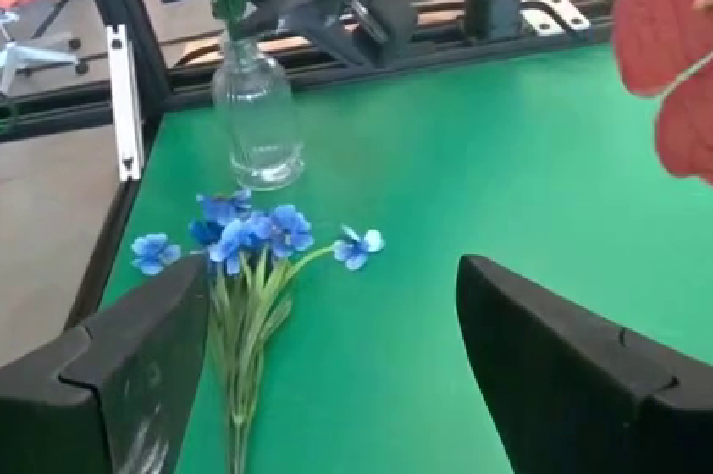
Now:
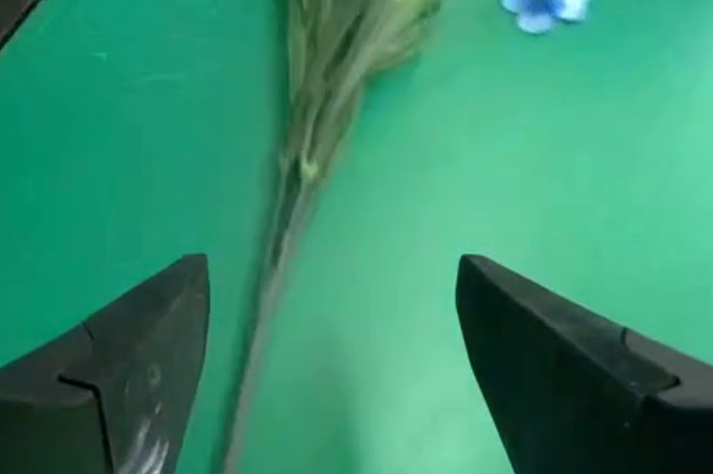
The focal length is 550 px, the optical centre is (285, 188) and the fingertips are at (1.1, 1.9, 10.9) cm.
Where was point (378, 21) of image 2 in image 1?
[252, 312]
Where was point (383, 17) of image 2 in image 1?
[256, 310]
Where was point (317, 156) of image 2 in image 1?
[241, 409]
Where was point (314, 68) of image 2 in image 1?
[229, 354]
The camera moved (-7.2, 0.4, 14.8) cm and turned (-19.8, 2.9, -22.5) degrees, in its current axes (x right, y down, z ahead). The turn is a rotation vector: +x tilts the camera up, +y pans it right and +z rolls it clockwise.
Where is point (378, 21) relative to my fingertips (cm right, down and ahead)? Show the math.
Match in image 1: (252, 312)
Lens distortion: small
Without the rotation = (252, 312) rotated by (19.8, -2.9, 22.5) degrees = (217, 97)
Shift in x = 217 - 378 = -161 px
Pixels from centre = 217 - 285 = -68 px
Depth = (focal length × move right - pixels from centre × move ahead) / shift = (550 × (-7.2) - (-68) × 14.8) / (-161) = (-3960 - (-1006.4)) / (-161) = -2953.6 / (-161) = 18.3 cm
Right of the camera = (x - centre x) × depth / focal length = (378 - 285) × 18.3 / 550 = 3.1 cm
Down from the camera = (y - centre y) × depth / focal length = (21 - 188) × 18.3 / 550 = -5.6 cm
Offset = (right, down, depth) - fingertips = (3.1, -5.6, 18.3) - (1.1, 1.9, 10.9) = (2.0, -7.5, 7.4) cm
Would closing now pinch that exact spot? no
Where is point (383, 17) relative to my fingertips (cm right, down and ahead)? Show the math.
Match in image 1: (256, 310)
Lens distortion: small
Without the rotation = (256, 310) rotated by (19.8, -2.9, 22.5) degrees = (222, 97)
Shift in x = 222 - 383 = -161 px
Pixels from centre = 222 - 285 = -63 px
Depth = (focal length × move right - pixels from centre × move ahead) / shift = (550 × (-7.2) - (-63) × 14.8) / (-161) = (-3960 - (-932.4)) / (-161) = -3027.6 / (-161) = 18.8 cm
Right of the camera = (x - centre x) × depth / focal length = (383 - 285) × 18.8 / 550 = 3.3 cm
Down from the camera = (y - centre y) × depth / focal length = (17 - 188) × 18.8 / 550 = -5.8 cm
Offset = (right, down, depth) - fingertips = (3.3, -5.8, 18.8) - (1.1, 1.9, 10.9) = (2.2, -7.7, 7.9) cm
Would closing now pinch that exact spot? no
